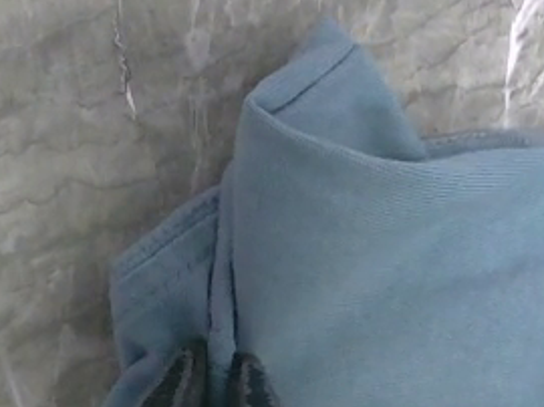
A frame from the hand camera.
In camera coordinates, the point at x=506, y=279 has a depth of 17.0 cm.
The image puts the point at x=474, y=341 at a depth of 16.9 cm.
The depth of the point at x=329, y=51 is 15.9 cm.
The camera sees the point at x=355, y=401 at a depth of 16.1 cm.
The estimated distance from the point at x=506, y=279 to the point at x=363, y=293 is 3.4 cm.
The estimated depth of the point at x=476, y=242 from the camera is 16.5 cm.
Taking depth into account, the point at x=454, y=287 and the point at x=329, y=51 are 5.5 cm apart.
Seen from the camera, the point at x=363, y=293 lies at a depth of 15.8 cm.
